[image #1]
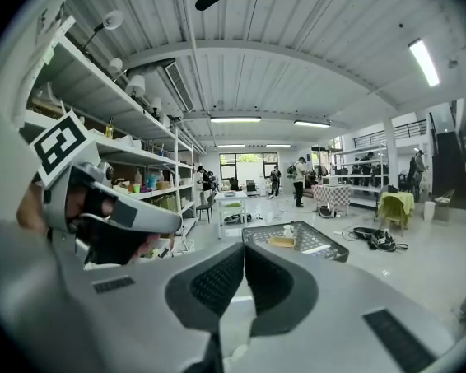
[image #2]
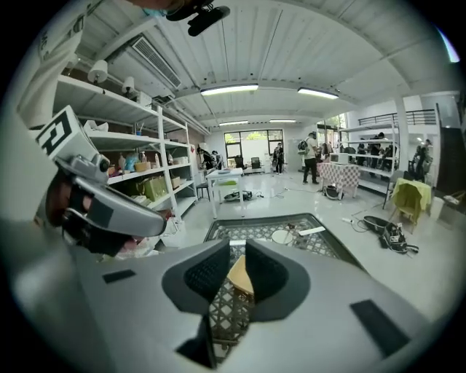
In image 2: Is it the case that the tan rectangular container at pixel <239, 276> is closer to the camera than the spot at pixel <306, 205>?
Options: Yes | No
Yes
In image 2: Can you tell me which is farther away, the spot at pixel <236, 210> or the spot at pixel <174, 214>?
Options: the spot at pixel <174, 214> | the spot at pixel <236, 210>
the spot at pixel <236, 210>
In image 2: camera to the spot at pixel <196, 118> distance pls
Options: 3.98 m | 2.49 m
3.98 m
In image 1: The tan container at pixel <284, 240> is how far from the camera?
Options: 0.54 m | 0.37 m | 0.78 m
0.78 m
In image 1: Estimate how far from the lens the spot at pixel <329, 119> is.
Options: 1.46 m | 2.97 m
2.97 m
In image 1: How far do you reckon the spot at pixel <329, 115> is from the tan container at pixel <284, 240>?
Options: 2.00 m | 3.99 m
3.99 m
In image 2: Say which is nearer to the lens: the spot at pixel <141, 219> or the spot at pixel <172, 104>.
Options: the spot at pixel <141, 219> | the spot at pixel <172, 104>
the spot at pixel <141, 219>
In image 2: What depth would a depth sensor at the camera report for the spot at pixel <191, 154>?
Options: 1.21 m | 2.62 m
2.62 m
